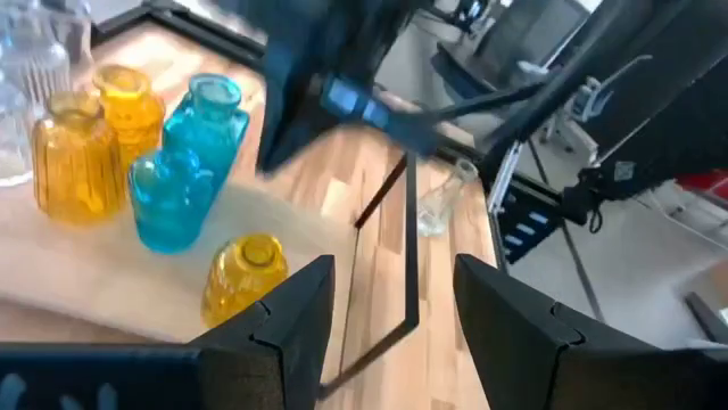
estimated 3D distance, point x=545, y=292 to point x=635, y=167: 165 cm
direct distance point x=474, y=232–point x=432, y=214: 12 cm
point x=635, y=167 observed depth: 77 cm
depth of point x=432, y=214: 60 cm
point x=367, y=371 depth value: 41 cm
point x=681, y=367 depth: 4 cm
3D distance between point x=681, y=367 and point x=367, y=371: 40 cm
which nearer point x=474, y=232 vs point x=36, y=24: point x=36, y=24
